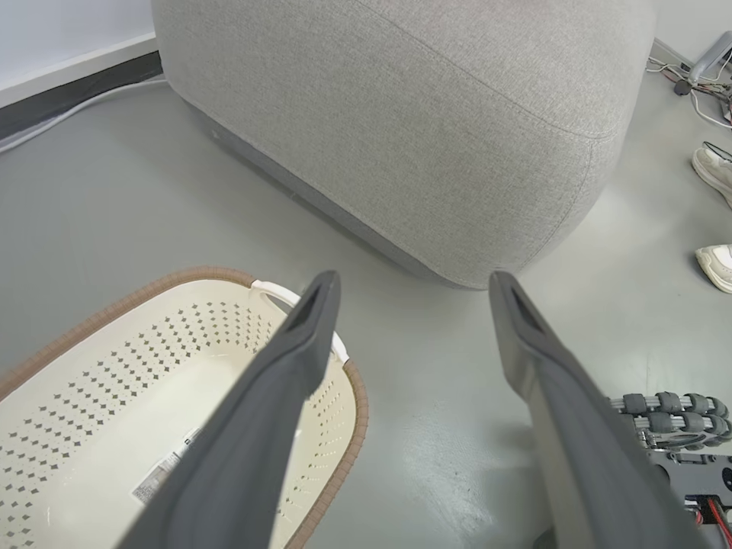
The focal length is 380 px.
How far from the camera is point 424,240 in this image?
43.7 cm

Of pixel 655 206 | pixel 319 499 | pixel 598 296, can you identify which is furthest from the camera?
pixel 655 206

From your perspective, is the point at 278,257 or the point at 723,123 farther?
the point at 723,123

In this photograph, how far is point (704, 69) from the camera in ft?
4.104

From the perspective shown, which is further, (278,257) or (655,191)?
(655,191)

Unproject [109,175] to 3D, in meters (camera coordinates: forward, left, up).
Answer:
(0.541, 0.356, 0.138)

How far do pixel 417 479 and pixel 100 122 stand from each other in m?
0.672

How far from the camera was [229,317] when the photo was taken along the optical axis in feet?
1.350

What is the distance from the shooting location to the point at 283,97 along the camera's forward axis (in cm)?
40.7

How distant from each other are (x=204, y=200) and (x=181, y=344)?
238 millimetres

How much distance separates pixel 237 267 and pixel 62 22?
40.3cm

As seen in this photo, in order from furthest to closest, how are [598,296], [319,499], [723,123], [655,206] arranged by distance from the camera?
[723,123]
[655,206]
[598,296]
[319,499]

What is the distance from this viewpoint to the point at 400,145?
0.368m

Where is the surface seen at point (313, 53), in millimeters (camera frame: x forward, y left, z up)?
(357, 50, 213)

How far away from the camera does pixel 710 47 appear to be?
1.217 m

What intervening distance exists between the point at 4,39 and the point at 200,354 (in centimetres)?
46.4

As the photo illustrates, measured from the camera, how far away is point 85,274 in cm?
47.5

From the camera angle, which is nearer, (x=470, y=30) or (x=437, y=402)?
(x=470, y=30)

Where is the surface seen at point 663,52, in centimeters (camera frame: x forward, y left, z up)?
(131.4, -118.4, 88.9)

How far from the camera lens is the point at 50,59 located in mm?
519

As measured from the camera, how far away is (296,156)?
18.16 inches

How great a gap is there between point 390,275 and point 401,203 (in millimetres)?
181

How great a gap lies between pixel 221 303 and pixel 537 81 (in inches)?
14.39
